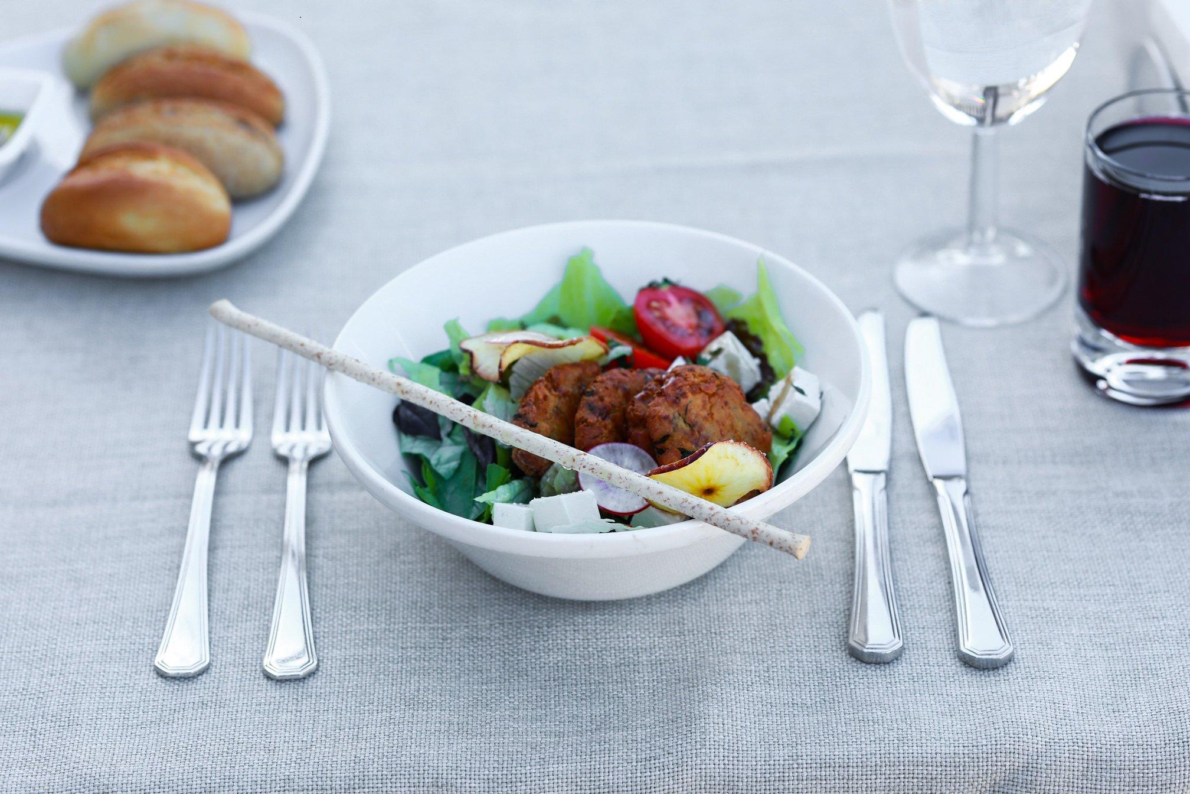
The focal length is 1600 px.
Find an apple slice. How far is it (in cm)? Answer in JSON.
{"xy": [525, 347], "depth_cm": 58.1}
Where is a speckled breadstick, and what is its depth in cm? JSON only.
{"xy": [510, 433], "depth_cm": 52.6}
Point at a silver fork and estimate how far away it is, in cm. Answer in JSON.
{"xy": [207, 445], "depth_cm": 63.9}
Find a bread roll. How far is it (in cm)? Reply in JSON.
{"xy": [201, 139], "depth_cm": 75.0}
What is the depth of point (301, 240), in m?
0.76
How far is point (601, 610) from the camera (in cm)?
56.6
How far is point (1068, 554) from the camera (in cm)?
57.6
